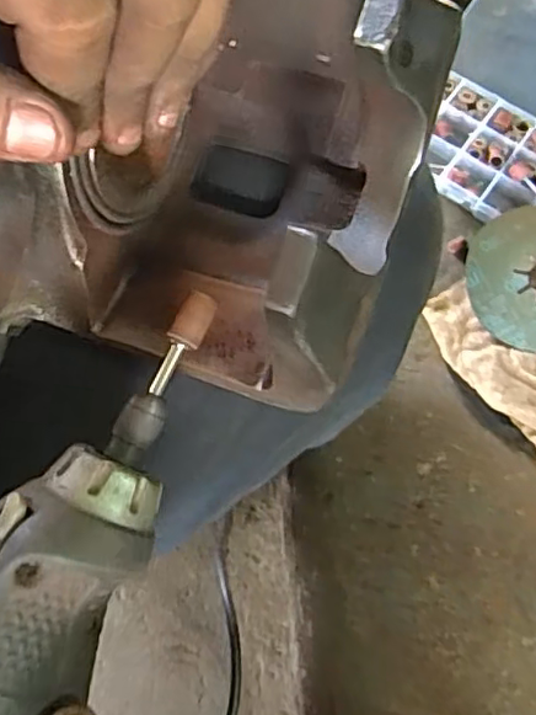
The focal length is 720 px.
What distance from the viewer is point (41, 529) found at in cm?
15.9

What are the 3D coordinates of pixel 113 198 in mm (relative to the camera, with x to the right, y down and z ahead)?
(-42, -44, 196)

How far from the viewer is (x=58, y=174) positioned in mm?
174

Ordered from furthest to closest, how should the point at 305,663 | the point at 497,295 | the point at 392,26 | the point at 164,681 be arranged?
the point at 164,681, the point at 497,295, the point at 305,663, the point at 392,26

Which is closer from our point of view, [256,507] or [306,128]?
[306,128]

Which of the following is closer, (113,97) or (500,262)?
(113,97)

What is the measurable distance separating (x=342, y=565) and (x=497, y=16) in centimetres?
46.9

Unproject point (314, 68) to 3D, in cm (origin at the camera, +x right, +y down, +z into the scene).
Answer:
(1.4, -8.8, 21.3)

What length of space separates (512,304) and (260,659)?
38.3 cm

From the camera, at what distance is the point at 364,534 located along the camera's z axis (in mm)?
472

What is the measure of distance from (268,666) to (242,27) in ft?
1.887

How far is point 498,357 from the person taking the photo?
493 millimetres

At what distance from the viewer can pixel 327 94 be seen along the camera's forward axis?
8.43 inches

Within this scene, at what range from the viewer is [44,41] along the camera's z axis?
5.18 inches

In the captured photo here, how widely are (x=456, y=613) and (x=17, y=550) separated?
359 millimetres

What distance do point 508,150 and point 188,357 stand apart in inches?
17.12

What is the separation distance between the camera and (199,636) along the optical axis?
670 mm

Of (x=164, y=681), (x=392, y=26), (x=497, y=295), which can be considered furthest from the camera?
(x=164, y=681)

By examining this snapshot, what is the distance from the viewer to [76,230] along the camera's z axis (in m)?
0.189

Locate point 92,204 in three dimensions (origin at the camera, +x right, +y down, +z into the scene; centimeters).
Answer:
(-4.6, -4.1, 19.0)

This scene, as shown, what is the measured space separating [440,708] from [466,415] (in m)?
0.178

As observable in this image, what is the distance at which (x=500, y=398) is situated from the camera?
488mm

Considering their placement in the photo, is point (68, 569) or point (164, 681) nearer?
point (68, 569)
